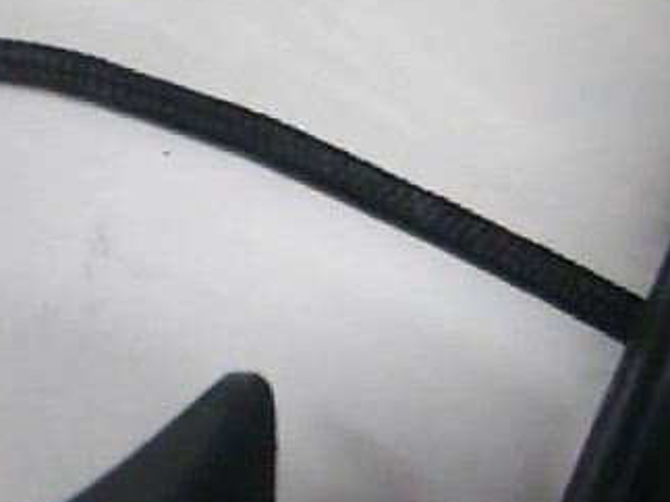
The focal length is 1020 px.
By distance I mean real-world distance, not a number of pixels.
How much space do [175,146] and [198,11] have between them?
0.024 metres

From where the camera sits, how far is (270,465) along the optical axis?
117 mm

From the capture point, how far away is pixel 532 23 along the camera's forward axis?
17.7 centimetres

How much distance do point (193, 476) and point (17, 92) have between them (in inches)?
4.17

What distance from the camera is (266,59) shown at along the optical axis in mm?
177

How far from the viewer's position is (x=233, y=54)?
17.8cm

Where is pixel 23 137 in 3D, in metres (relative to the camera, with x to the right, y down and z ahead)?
(-0.051, -0.019, 0.177)

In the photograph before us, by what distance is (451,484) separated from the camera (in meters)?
0.164

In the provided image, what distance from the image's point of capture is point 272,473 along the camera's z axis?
0.118m

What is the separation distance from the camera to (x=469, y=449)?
0.164 metres

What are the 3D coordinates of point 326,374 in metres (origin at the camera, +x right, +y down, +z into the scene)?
(-0.001, 0.020, 0.167)

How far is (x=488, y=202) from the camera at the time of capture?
6.75 inches

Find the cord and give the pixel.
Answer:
(281, 150)

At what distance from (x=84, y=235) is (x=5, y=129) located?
0.023m
